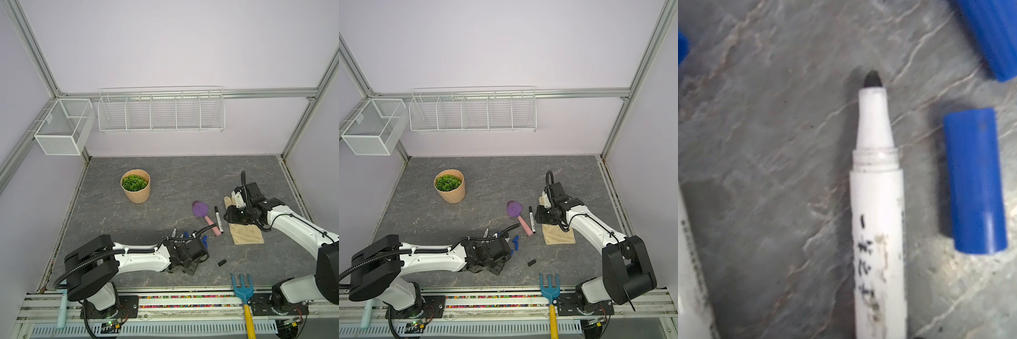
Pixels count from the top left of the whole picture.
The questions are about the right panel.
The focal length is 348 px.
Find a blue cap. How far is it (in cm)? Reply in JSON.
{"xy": [974, 182], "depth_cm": 8.8}
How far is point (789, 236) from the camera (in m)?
0.096
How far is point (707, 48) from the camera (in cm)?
9.1
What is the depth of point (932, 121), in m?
0.096
